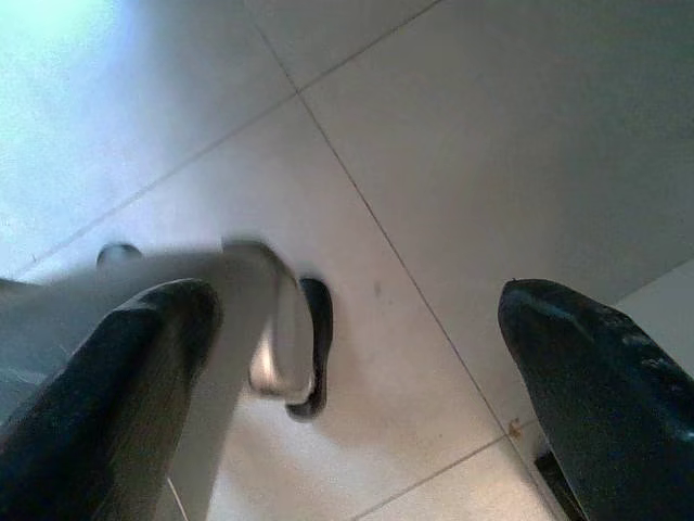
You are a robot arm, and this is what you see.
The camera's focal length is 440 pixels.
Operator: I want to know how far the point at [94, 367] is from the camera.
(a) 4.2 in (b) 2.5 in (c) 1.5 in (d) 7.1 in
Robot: b
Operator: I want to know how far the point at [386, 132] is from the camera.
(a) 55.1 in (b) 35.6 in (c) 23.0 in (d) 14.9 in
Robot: c
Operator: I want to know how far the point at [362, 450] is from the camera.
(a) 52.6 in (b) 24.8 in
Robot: b
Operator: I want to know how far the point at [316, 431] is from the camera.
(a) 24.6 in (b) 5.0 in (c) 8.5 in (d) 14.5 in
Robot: a
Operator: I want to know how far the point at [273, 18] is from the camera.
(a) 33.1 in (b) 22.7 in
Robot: b
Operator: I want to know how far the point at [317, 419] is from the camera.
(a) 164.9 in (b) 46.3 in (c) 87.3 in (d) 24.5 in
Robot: d
